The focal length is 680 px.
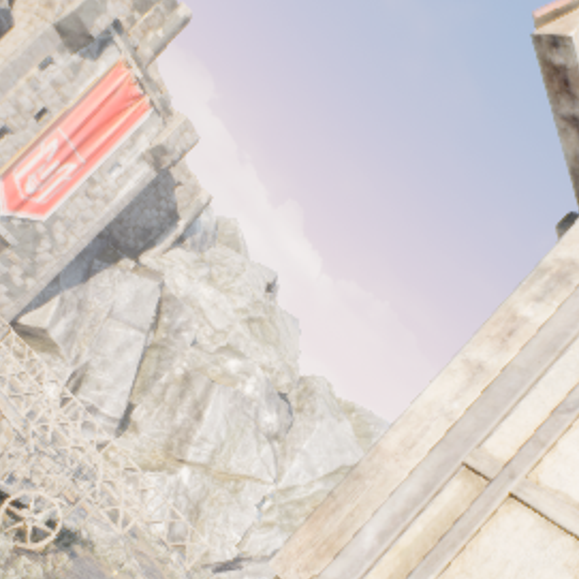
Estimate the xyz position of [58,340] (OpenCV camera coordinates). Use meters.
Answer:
(-12.51, 2.95, 36.19)

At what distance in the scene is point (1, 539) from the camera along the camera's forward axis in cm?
1167

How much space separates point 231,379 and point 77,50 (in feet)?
65.6

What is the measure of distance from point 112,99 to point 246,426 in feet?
63.1

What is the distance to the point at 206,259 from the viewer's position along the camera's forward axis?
149 ft

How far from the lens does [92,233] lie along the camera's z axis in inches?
1400

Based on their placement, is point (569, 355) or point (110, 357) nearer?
point (569, 355)

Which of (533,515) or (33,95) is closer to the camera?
(533,515)

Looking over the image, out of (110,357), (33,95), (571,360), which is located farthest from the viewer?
(110,357)

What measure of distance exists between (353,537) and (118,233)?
39.1m

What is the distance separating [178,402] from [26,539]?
2714 cm

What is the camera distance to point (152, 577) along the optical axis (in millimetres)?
18868

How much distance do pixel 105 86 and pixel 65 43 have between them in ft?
8.43

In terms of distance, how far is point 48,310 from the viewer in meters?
36.0

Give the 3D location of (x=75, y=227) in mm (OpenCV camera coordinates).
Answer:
(-10860, -2868, 34757)

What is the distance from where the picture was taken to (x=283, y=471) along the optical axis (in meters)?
39.4

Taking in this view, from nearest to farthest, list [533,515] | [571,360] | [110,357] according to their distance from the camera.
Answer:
[533,515] → [571,360] → [110,357]

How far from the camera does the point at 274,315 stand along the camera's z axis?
1927 inches

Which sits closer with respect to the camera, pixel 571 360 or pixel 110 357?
pixel 571 360

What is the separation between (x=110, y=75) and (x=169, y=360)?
656 inches

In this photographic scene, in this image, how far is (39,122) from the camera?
1233 inches

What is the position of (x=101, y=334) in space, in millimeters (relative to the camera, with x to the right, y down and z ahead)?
(-10749, 2759, 38270)

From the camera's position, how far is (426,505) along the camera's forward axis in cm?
307
